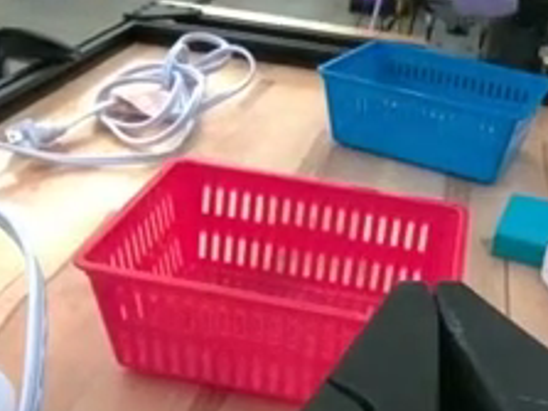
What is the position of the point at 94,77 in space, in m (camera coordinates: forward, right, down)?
(0.677, -0.146, -0.107)

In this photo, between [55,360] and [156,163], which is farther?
[156,163]

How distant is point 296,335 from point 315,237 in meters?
0.099

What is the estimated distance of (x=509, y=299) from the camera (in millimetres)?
416

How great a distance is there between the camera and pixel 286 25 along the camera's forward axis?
0.827m

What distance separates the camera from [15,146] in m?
0.532

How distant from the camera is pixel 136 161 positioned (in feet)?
1.772

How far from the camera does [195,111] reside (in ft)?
1.979

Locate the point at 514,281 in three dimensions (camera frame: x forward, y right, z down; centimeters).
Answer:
(43.2, 13.4, 4.2)

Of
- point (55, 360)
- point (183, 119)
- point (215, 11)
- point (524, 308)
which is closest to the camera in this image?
point (55, 360)

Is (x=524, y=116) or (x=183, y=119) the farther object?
(x=183, y=119)

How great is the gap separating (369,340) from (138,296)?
24.7 centimetres

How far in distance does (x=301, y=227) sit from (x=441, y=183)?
0.566ft

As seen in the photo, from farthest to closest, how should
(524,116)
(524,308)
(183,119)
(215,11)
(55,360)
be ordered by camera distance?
(215,11) > (183,119) > (524,116) > (524,308) > (55,360)

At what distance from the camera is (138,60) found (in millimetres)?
730

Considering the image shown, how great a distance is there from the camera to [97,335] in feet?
1.223

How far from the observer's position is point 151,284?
0.318 meters

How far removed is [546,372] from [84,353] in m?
0.309

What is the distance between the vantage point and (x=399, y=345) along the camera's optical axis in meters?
0.084

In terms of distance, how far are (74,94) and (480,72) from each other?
31.7cm

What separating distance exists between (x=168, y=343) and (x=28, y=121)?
0.272 metres

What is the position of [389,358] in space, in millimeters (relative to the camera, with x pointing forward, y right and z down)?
(81, 12, 15)

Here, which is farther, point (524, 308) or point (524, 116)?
point (524, 116)
